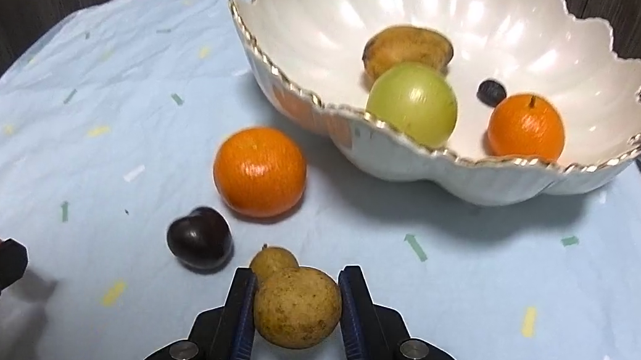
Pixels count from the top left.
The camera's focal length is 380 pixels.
Pushing the orange at <258, 169> to the white scalloped bowl at <306, 25> moves it, in depth from the camera, farther
the on-screen vertical direction for getting the white scalloped bowl at <306, 25> to the orange at <258, 169> is down
